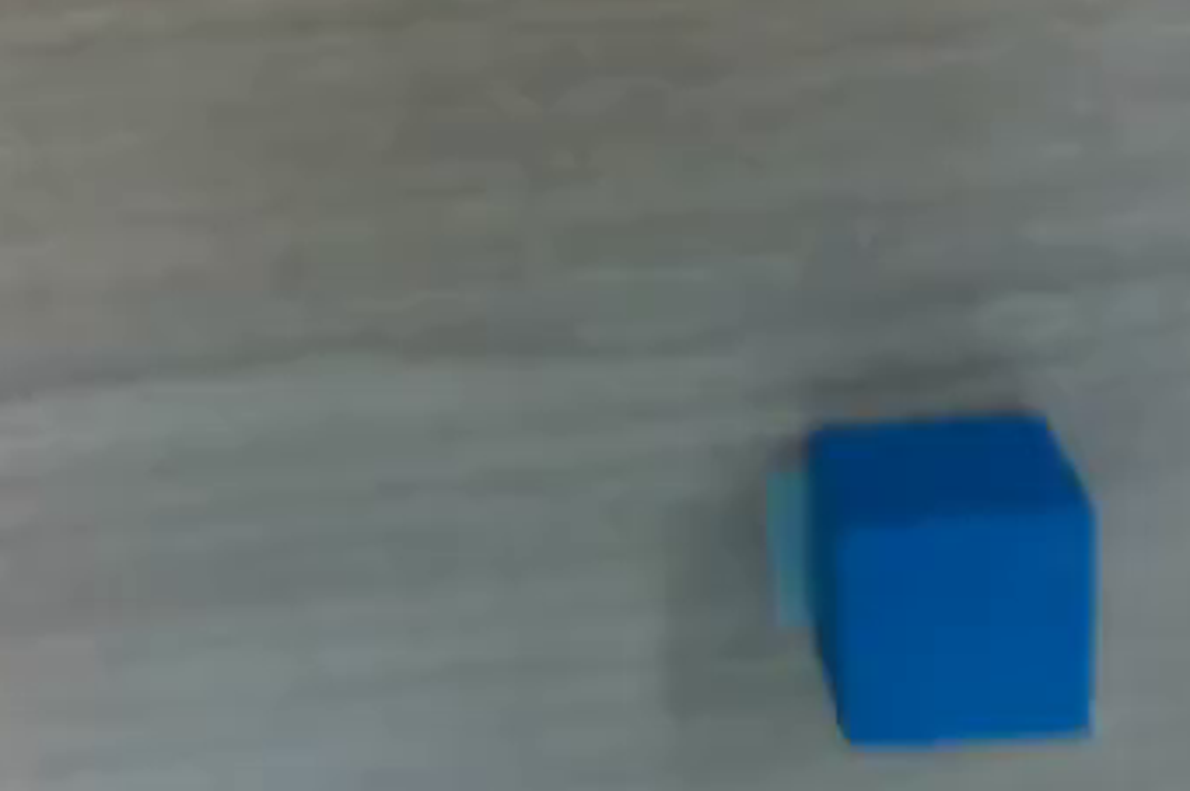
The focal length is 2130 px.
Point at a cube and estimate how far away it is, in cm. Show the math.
Location: (950, 526)
Endpoints: (943, 421), (963, 739)
Size in the image = sqrt((963 - 943)^2 + (739 - 421)^2) = 319 px
Real size ≈ 3.4 cm
Distance = focal length * real size / size in the image = 2130 * 3.4 / 319 = 22.7 cm
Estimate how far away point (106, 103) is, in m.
0.216
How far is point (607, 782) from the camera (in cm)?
24.9
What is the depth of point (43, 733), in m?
0.246
